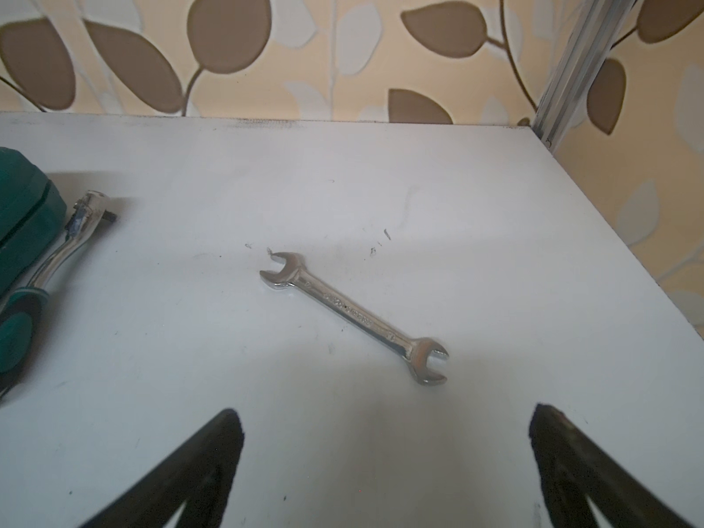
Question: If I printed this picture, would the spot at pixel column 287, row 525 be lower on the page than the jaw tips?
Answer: Yes

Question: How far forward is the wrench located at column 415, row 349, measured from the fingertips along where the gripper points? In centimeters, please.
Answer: 8.1 cm

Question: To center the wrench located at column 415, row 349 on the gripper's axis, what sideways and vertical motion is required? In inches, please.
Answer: Right by 0.9 in; down by 1.6 in

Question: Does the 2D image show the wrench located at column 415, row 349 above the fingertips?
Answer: Yes

